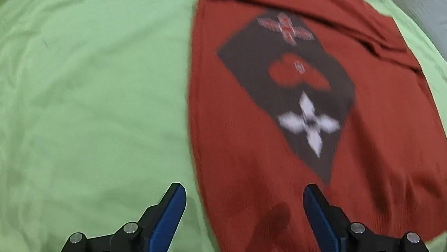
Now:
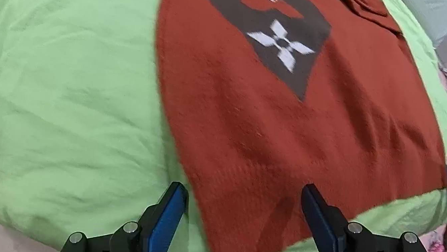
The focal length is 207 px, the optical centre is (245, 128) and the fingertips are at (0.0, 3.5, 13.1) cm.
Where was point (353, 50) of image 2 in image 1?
[376, 111]
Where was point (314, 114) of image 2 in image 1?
[338, 196]
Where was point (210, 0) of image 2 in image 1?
[240, 82]
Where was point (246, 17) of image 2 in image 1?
[275, 97]
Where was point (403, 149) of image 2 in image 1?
[417, 206]
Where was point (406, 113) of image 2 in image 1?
[422, 164]
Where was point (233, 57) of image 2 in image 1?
[266, 152]
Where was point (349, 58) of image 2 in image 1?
[372, 123]
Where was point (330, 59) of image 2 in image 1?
[355, 129]
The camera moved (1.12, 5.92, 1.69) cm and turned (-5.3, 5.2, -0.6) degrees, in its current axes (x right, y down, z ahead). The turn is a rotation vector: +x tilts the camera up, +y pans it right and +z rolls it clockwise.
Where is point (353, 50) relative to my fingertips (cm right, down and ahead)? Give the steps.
In image 1: (376, 111)
Lens distortion: too large to triangulate
Depth ≈ 23.0 cm
Right of the camera ≈ 14.2 cm
Down from the camera ≈ -10.2 cm
From the fingertips = (right, down, depth) - fingertips = (14.2, -10.2, 23.0) - (0.0, 3.5, 13.1) = (14.2, -13.7, 9.9) cm
If I closed now, would that point be between the fingertips? no
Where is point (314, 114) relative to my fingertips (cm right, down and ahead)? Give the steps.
In image 1: (338, 196)
Lens distortion: too large to triangulate
Depth ≈ 16.9 cm
Right of the camera ≈ 6.0 cm
Down from the camera ≈ -1.2 cm
From the fingertips = (right, down, depth) - fingertips = (6.0, -1.2, 16.9) - (0.0, 3.5, 13.1) = (6.0, -4.7, 3.8) cm
If I closed now, would that point be between the fingertips? no
